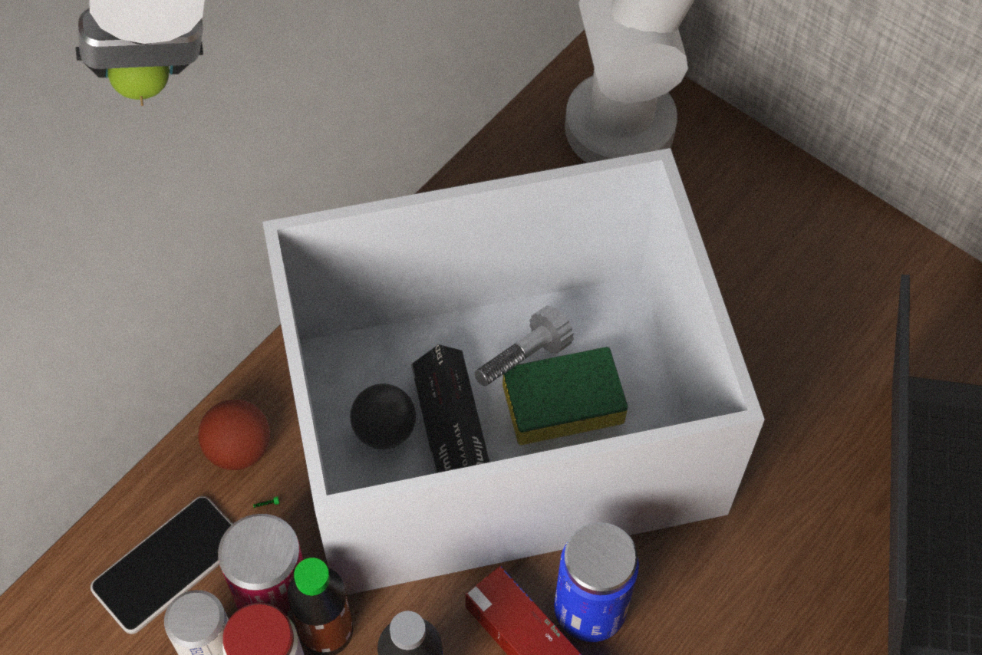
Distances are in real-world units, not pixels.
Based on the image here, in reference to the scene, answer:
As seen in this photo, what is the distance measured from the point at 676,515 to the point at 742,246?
0.347 m

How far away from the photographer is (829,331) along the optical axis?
1635 mm

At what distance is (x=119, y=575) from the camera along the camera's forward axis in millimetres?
1484

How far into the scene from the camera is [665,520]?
150.4 cm

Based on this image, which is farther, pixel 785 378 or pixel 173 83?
pixel 173 83

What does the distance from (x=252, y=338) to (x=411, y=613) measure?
111.2cm

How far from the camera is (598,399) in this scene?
1.547 m

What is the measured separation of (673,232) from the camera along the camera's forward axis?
1481 mm

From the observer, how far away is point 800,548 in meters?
1.513

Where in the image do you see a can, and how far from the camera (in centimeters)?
(259, 561), 138.5 centimeters

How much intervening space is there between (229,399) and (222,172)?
3.402 feet

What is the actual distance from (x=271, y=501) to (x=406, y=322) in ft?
0.807

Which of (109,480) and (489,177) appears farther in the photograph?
(109,480)

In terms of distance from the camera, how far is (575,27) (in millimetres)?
2650

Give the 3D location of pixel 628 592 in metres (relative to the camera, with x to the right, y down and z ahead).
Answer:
(0.124, 0.239, 1.369)

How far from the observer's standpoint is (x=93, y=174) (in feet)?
8.161

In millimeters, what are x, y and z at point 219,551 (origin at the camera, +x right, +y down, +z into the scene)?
(-248, 205, 1392)

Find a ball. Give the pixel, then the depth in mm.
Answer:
[383,416], 1507 mm

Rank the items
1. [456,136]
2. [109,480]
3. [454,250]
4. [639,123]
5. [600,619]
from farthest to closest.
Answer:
[456,136], [109,480], [639,123], [454,250], [600,619]
